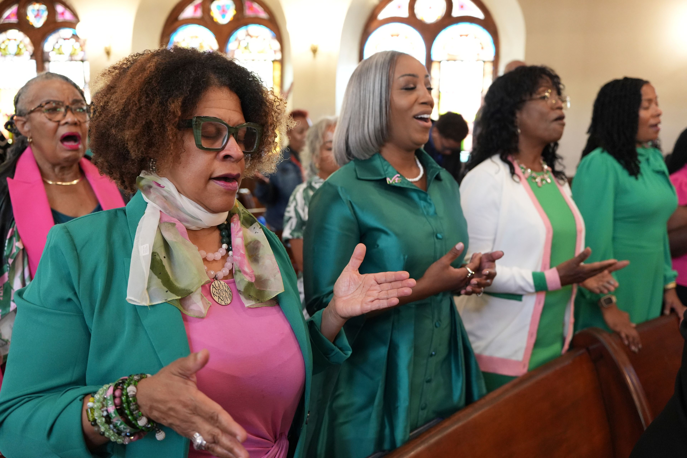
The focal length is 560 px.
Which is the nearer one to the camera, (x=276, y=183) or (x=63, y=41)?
(x=276, y=183)

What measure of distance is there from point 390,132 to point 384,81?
0.53 ft

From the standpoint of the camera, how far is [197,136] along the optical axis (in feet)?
3.92

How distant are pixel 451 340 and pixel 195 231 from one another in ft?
3.10

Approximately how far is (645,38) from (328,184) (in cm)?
742

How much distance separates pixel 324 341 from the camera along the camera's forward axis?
1381mm

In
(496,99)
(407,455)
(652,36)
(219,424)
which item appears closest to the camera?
(219,424)

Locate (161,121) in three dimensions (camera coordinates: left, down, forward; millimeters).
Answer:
(381, -224, 1173)

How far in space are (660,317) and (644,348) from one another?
28 cm

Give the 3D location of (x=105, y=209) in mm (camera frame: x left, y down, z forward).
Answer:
(809, -66, 1905)

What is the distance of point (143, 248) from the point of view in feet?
3.68

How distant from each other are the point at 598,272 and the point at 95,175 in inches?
73.7

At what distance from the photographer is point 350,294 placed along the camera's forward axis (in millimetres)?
1323

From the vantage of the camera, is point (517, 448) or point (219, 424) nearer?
point (219, 424)

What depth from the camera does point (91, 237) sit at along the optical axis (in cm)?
110

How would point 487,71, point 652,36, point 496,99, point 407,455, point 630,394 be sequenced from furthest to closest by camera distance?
point 487,71, point 652,36, point 496,99, point 630,394, point 407,455

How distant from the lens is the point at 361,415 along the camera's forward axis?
1.66 m

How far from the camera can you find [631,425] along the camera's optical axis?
1.65m

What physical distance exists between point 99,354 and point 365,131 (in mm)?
1081

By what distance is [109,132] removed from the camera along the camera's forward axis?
1220mm

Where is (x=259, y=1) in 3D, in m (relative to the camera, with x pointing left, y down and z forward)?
(1.44, -3.89, 9.58)

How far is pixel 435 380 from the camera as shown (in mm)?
1770

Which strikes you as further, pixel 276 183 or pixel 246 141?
pixel 276 183
